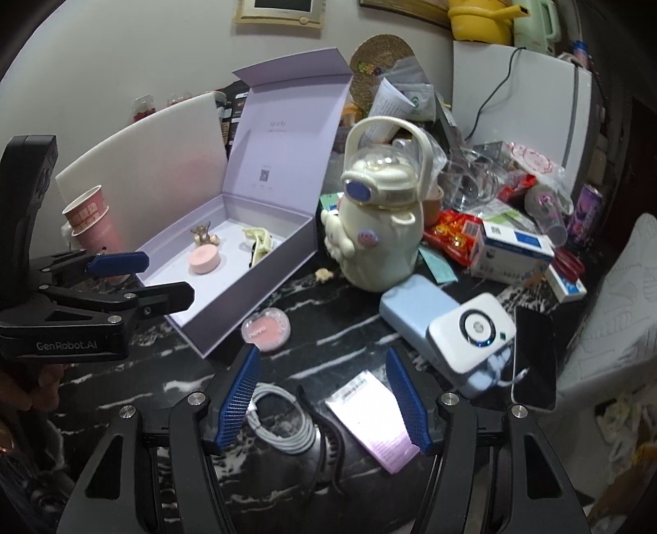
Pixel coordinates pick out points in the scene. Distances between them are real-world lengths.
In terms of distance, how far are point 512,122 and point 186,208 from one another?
914mm

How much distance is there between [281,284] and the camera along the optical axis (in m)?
0.33

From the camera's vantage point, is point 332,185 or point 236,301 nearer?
point 236,301

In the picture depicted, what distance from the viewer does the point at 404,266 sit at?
27.4cm

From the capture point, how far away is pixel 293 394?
0.744 ft

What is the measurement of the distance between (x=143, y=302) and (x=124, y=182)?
1.216 feet

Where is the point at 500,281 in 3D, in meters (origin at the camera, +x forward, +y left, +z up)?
(0.305, -0.260, -0.002)

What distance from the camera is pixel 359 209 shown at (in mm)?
238

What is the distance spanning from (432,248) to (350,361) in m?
0.23

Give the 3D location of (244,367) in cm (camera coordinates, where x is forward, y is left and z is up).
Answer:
(9.7, 3.3, -3.6)

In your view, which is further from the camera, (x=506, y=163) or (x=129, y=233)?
(x=506, y=163)

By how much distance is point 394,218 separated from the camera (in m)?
0.23

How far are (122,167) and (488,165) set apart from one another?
67.7 cm

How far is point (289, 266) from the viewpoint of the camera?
13.36 inches

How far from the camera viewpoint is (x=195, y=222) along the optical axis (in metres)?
0.41

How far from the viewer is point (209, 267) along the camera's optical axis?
0.35 meters

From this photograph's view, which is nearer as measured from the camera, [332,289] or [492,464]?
[492,464]
